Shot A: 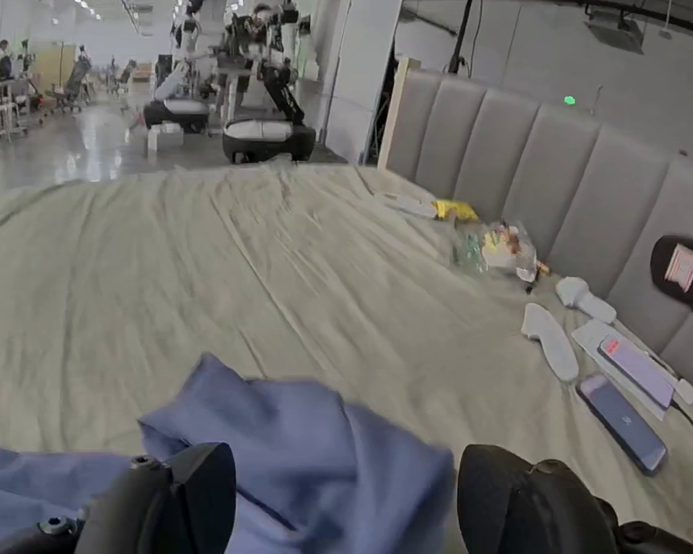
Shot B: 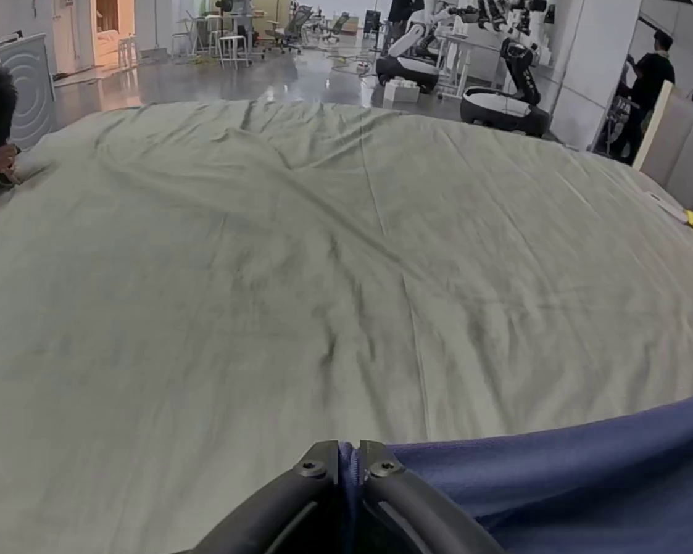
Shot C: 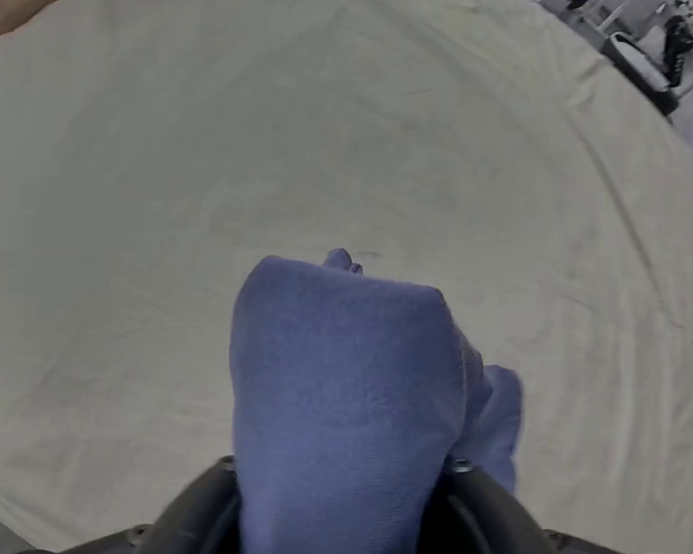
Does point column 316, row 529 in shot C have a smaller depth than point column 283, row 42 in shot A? yes
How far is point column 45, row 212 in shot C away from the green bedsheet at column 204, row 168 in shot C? approx. 0.4 feet
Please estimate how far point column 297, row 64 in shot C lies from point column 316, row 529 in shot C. approx. 1.1 feet
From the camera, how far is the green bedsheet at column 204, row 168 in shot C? approx. 0.7 feet
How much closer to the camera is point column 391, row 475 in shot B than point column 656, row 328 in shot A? 1.4 feet
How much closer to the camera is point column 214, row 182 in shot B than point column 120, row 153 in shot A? 7.2 feet
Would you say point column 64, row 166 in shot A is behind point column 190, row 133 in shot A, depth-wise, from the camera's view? no
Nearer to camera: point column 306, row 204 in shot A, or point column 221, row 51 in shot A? point column 306, row 204 in shot A
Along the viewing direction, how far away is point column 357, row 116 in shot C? approx. 0.9 feet
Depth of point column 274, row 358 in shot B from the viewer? approx. 0.9 feet
